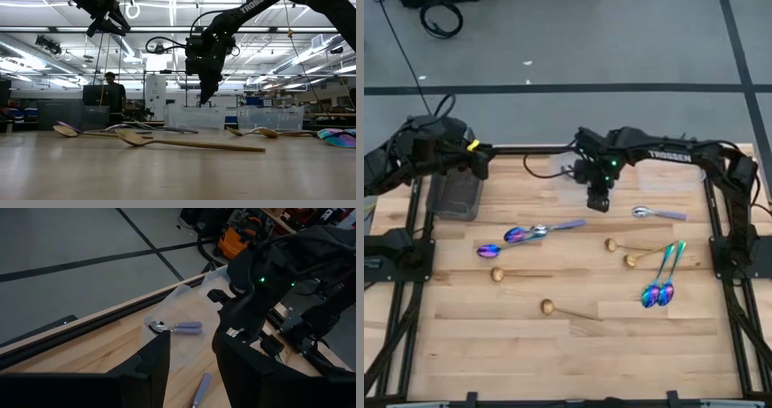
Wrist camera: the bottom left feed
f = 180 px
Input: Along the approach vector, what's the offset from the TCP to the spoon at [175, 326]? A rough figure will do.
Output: Ignoring sideways offset, the spoon at [175, 326] is ahead of the fingertips along the approach axis by 34 centimetres.
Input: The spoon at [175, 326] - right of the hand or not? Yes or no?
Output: no
